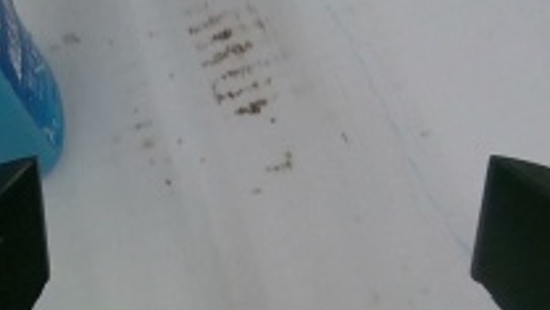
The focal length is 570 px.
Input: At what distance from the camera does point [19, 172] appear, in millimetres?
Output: It's 87 millimetres away.
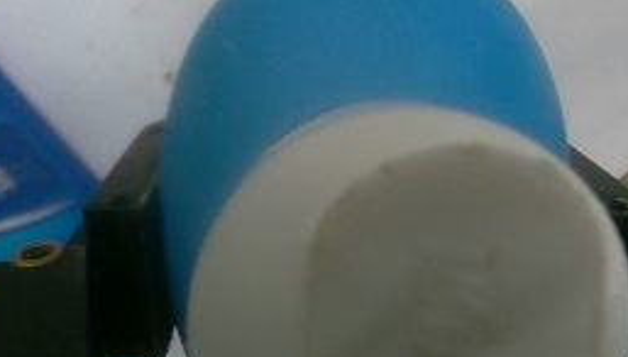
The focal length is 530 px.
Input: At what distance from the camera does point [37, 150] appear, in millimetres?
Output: It's 317 millimetres away.
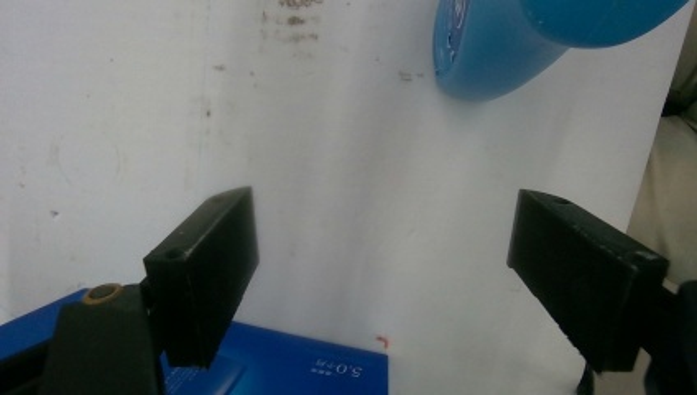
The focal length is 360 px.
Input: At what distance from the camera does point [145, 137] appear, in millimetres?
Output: It's 253 millimetres away.
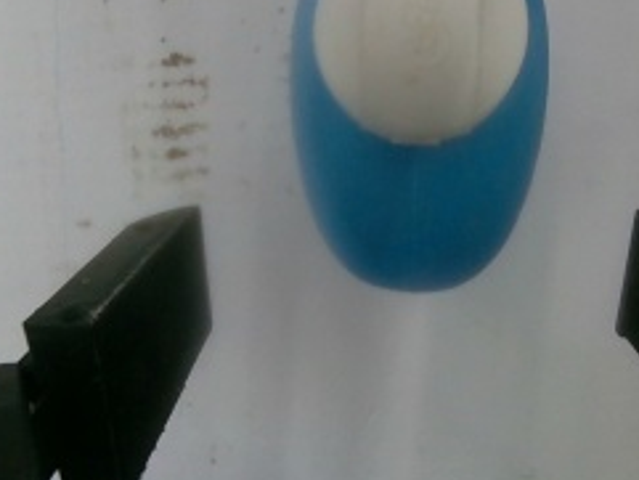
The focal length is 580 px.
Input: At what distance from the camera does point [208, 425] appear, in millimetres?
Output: It's 300 millimetres away.
